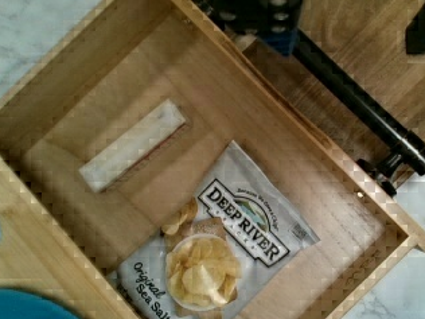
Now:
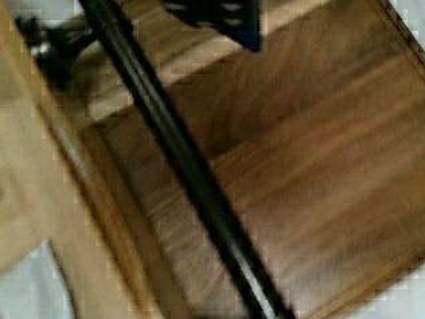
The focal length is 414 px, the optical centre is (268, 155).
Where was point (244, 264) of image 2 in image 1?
[375, 112]
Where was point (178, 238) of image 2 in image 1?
[314, 122]
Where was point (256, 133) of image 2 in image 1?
[347, 37]
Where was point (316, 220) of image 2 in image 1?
[407, 85]
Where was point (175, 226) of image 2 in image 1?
[309, 115]
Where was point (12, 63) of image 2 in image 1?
[200, 23]
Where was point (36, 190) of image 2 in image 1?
[214, 113]
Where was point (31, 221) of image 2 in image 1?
[217, 133]
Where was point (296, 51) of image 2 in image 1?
out of view
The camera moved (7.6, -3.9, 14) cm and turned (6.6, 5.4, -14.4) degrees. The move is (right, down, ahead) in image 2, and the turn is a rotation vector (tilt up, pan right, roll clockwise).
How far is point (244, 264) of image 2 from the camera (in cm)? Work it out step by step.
Same point in image 1: (375, 112)
Lens distortion: small
Corrected for the turn = (375, 112) rotated by (-6.6, -5.4, 14.4) degrees = (336, 182)
Parallax in x = 336 − 244 = 92 px
Pixels from centre = 336 − 268 = 68 px
Depth = (focal length × move right − pixels from centre × move ahead) ÷ parallax = (414 × 7.6 − 68 × 14) ÷ 92 = (3146.4 − 952) ÷ 92 = 2194.4 ÷ 92 = 23.9 cm
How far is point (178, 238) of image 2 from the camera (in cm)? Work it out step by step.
Same point in image 1: (314, 122)
Lens distortion: small
Corrected for the turn = (314, 122) rotated by (-6.6, -5.4, 14.4) degrees = (276, 177)
Parallax in x = 276 − 178 = 98 px
Pixels from centre = 276 − 268 = 8 px
Depth = (focal length × move right − pixels from centre × move ahead) ÷ parallax = (414 × 7.6 − 8 × 14) ÷ 98 = (3146.4 − 112) ÷ 98 = 3034.4 ÷ 98 = 31.0 cm
